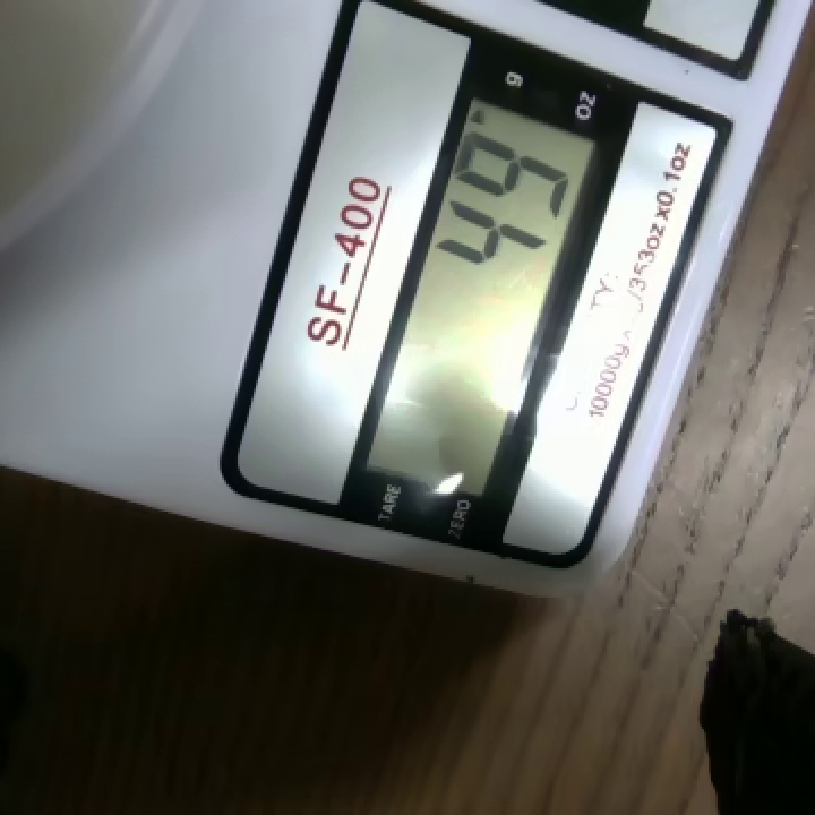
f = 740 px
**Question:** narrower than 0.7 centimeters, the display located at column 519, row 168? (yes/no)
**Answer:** no

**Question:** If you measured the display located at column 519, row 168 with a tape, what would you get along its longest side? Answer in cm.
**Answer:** ~5.2 centimeters

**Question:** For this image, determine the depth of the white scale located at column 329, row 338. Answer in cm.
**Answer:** ~9.9 centimeters

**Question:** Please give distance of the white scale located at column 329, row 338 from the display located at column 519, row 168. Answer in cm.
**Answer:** ~3.5 centimeters

